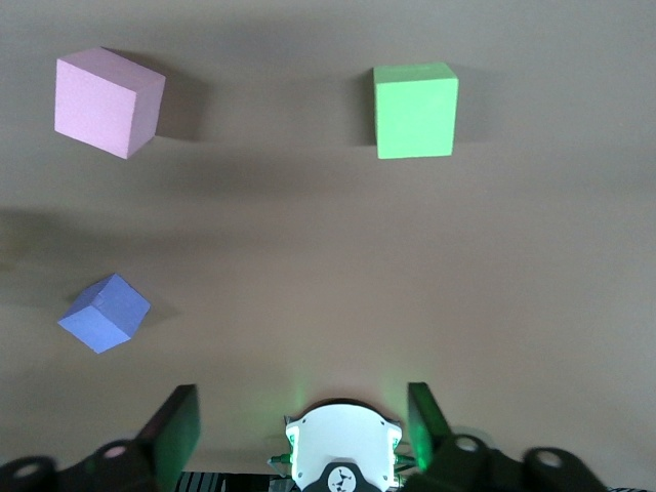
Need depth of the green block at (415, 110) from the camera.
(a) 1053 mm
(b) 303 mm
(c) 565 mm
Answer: b
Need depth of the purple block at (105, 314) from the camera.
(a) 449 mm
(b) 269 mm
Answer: a
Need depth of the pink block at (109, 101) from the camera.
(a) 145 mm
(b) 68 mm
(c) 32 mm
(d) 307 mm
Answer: d
